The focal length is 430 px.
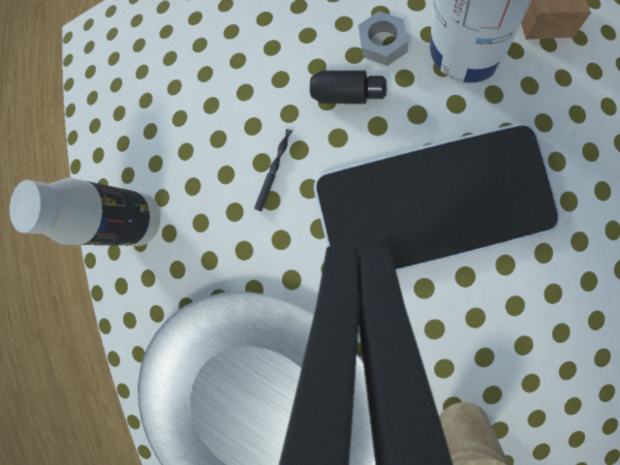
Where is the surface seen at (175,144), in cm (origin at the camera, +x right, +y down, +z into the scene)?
(-10.5, -6.8, 31.8)

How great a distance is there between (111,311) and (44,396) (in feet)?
4.670

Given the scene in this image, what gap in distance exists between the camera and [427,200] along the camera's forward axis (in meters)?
0.267

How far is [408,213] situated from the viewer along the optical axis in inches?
10.63

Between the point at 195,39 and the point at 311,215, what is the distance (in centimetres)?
17.8

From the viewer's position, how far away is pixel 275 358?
0.953 feet

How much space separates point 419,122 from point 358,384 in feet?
0.589

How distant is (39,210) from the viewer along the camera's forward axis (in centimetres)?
20.4

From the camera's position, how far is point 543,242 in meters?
0.257

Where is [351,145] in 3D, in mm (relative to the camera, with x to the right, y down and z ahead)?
(28, -59, 288)

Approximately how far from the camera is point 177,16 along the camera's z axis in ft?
1.066

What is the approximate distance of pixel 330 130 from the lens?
292 millimetres

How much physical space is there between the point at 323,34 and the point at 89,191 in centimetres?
19.8

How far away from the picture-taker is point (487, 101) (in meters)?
0.268

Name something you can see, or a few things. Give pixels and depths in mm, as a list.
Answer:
- can [474, 36]: 202 mm
- plate [232, 383]: 297 mm
- nut [377, 27]: 278 mm
- phone [442, 198]: 265 mm
- cylinder [471, 436]: 209 mm
- plug [347, 86]: 267 mm
